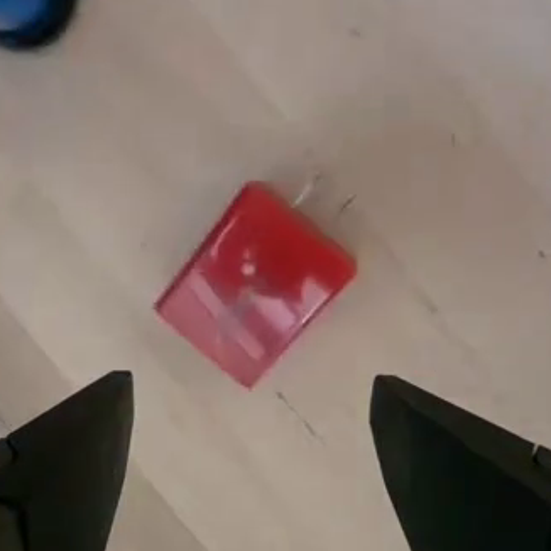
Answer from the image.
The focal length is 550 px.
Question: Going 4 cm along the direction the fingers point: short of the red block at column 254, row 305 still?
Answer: yes

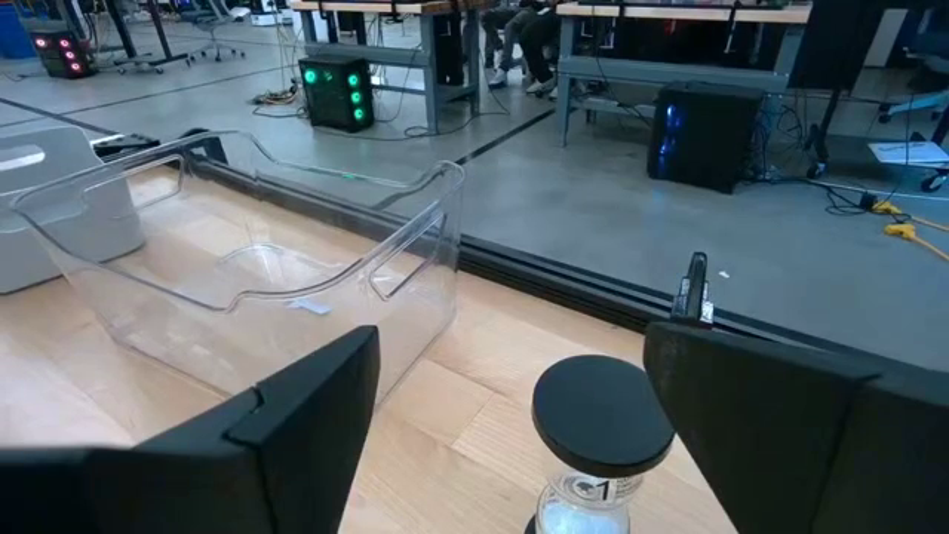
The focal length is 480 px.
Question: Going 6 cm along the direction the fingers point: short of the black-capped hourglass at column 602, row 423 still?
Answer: no

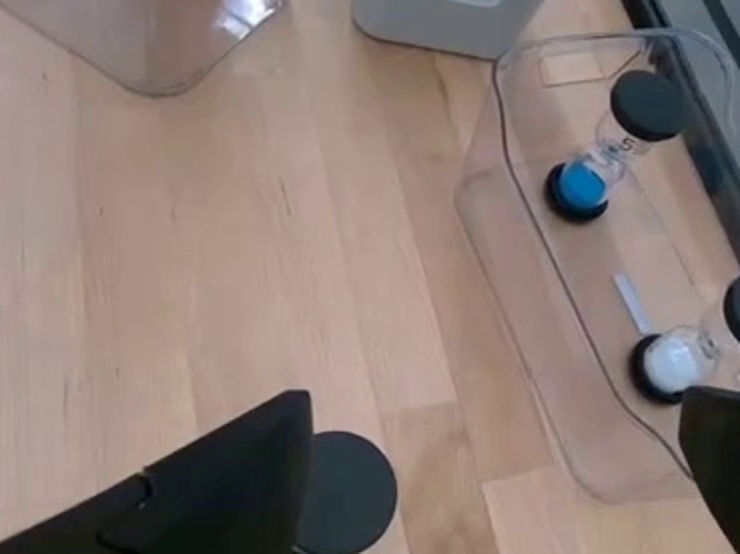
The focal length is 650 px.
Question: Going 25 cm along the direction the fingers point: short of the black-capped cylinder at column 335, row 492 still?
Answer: no

